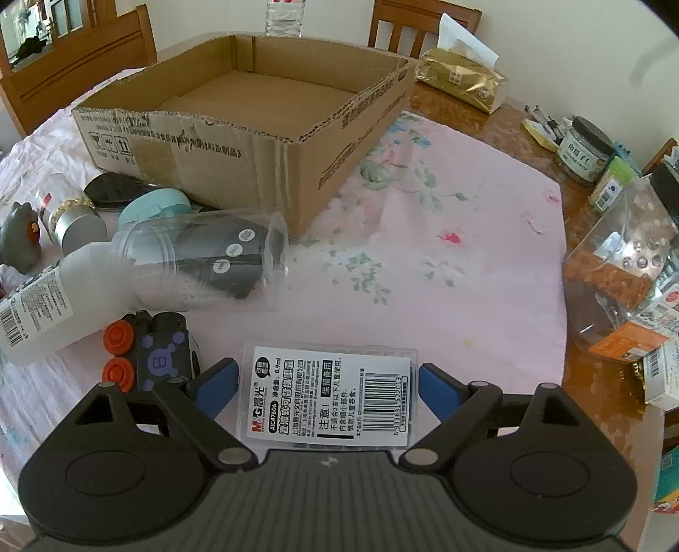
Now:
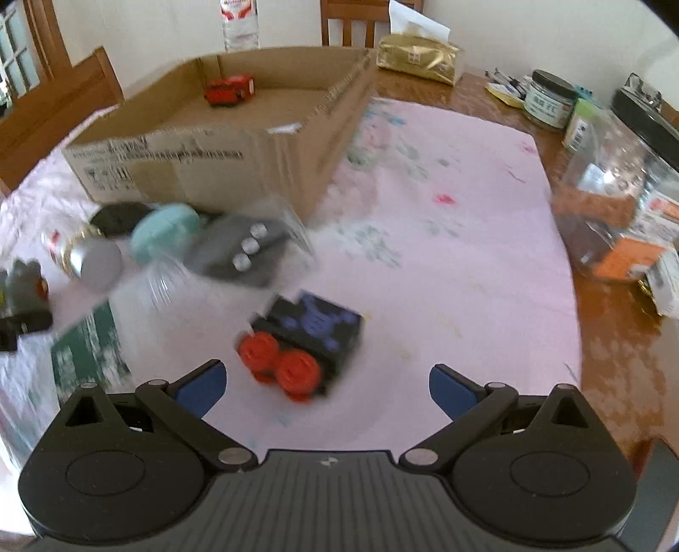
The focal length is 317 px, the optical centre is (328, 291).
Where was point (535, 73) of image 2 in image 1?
[576, 120]
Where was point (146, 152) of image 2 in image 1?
[148, 130]
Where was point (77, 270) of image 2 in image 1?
[60, 238]
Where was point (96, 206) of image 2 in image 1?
[97, 171]
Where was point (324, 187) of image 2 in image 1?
[325, 200]
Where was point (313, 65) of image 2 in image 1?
[347, 65]
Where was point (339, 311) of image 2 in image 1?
moved
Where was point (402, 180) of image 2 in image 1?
[411, 208]
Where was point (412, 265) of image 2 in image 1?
[399, 305]
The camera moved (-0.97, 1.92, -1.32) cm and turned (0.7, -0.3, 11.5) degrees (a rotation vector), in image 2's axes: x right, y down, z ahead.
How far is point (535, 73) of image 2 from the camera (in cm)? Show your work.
Match in image 1: (576, 120)
Lens distortion: too large to triangulate
Depth by eye ≈ 28.9 cm
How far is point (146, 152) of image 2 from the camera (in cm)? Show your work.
Match in image 1: (148, 130)
Lens distortion: too large to triangulate
Depth by eye ≈ 18.4 cm
